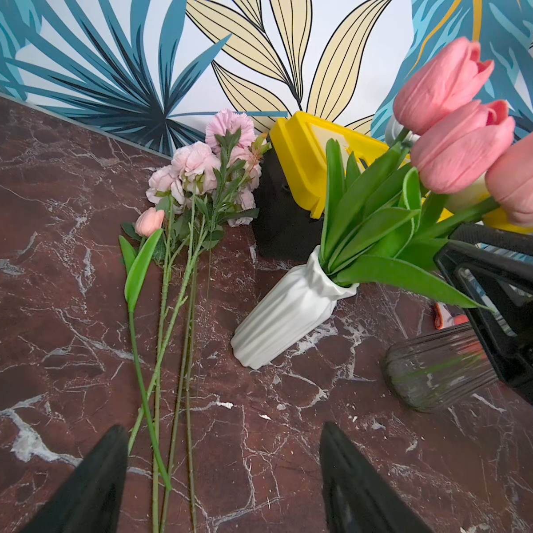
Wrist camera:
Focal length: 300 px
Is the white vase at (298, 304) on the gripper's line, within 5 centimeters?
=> no
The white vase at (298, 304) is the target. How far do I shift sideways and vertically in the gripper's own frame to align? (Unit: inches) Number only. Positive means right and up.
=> [3.0, -3.1]
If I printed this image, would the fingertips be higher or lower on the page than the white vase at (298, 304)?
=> lower
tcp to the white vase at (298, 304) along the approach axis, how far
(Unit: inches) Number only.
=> 7.3
